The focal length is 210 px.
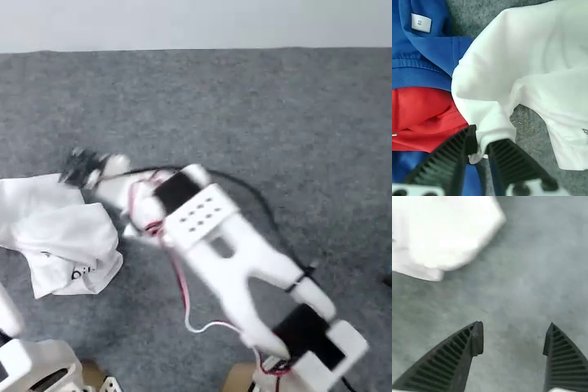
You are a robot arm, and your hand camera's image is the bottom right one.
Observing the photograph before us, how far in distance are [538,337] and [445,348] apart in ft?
0.464

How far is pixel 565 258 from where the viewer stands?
224 millimetres

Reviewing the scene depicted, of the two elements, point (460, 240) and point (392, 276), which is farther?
point (392, 276)

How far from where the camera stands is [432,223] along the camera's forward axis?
0.157 meters

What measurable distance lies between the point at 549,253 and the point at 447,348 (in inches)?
6.16

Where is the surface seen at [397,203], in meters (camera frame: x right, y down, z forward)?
(-0.066, -0.064, 0.154)

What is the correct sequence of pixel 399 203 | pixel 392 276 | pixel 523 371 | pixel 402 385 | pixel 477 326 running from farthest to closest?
1. pixel 523 371
2. pixel 392 276
3. pixel 399 203
4. pixel 477 326
5. pixel 402 385

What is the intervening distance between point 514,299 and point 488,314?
3.0 centimetres

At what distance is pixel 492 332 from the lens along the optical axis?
0.712 feet

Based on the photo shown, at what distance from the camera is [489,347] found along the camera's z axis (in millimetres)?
218

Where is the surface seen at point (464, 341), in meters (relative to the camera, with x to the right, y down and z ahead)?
(-0.014, 0.025, 0.116)

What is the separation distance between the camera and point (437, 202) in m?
0.156

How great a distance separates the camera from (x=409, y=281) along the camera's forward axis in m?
0.200

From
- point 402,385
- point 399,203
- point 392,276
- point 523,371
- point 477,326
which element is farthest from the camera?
point 523,371

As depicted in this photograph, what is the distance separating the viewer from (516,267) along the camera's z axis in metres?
0.215

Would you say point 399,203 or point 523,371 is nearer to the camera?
point 399,203

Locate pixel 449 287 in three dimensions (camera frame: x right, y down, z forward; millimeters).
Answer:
(-39, -6, 206)

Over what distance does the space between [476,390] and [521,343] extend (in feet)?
0.217

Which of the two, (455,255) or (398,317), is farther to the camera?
(398,317)

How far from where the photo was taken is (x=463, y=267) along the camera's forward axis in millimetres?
206

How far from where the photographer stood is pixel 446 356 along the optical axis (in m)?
0.101

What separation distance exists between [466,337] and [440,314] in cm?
9.7

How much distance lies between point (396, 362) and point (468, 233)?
13.7 centimetres
